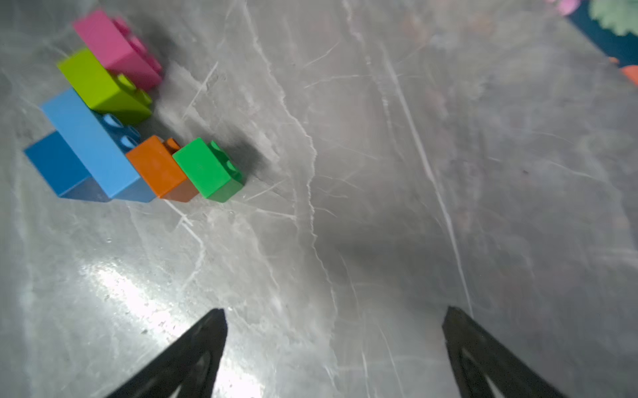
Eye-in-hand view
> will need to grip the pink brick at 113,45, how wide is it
2.7cm
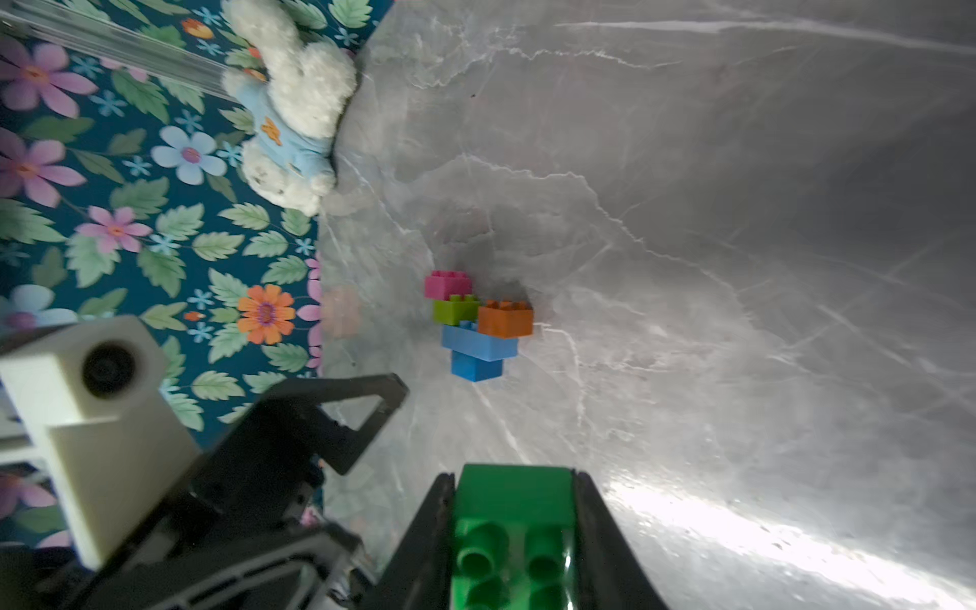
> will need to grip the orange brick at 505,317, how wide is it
2.9cm
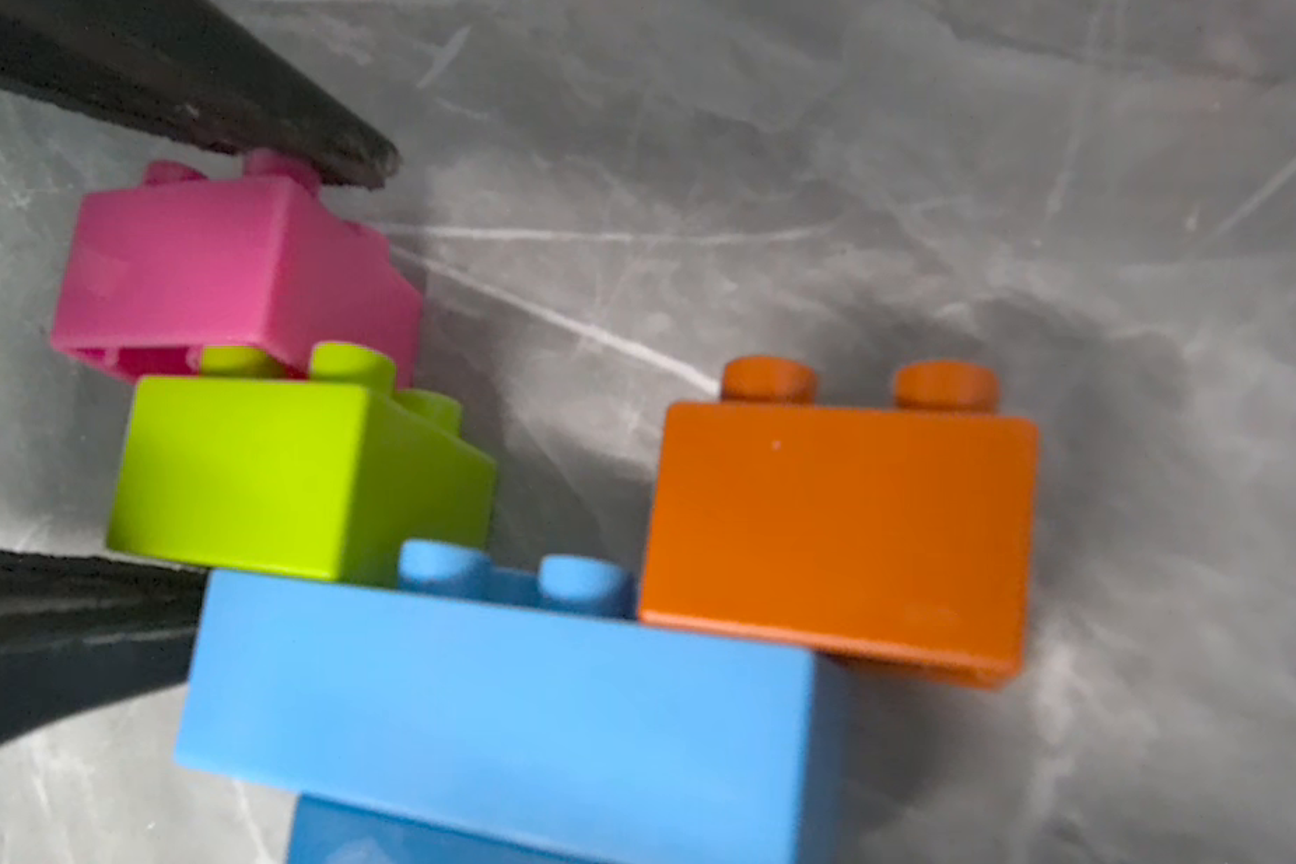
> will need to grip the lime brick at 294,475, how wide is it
2.5cm
